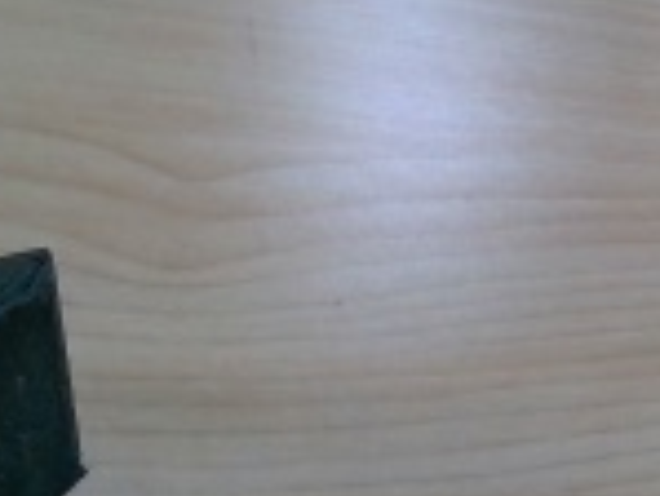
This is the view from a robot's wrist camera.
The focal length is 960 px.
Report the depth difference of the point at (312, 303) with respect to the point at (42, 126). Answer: -30 millimeters
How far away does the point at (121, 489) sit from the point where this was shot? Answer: 150 millimeters
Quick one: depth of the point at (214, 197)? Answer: 202 millimeters
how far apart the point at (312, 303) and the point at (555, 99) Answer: 101 millimeters
